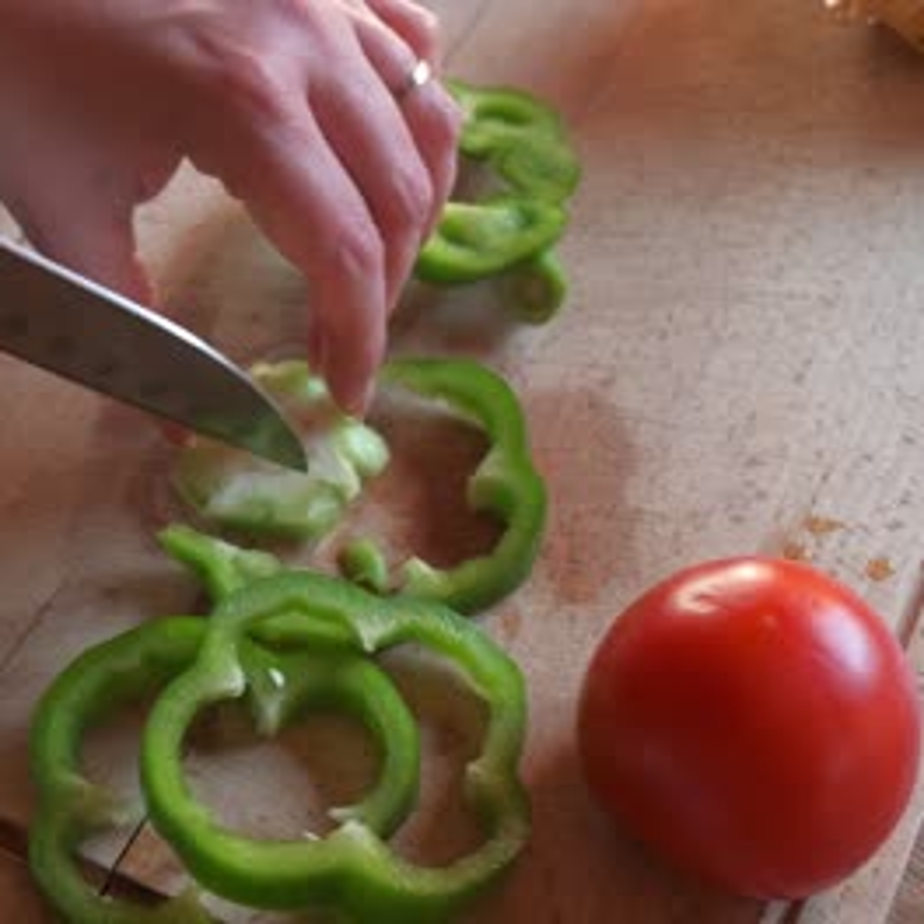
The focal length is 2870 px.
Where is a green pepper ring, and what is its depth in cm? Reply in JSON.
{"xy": [488, 239], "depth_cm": 76.1}
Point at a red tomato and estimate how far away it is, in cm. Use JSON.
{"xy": [754, 726], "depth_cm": 63.1}
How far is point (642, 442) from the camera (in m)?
0.73
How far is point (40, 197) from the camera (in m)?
0.70
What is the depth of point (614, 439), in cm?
73.3
